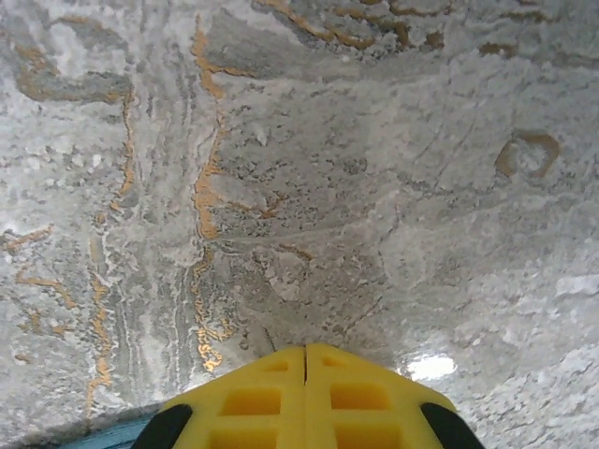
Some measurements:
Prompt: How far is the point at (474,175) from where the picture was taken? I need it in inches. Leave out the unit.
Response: 3.3

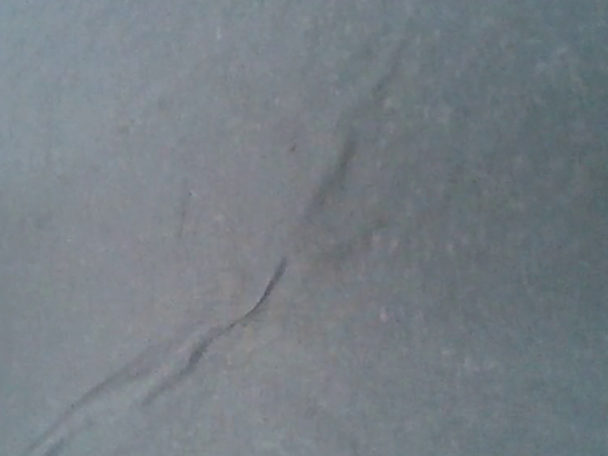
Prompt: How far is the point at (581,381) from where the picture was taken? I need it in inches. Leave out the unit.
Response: 7.2

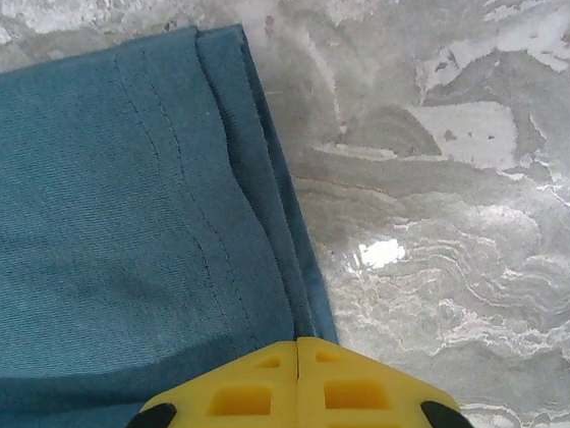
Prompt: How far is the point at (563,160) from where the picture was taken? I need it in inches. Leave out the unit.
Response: 4.8

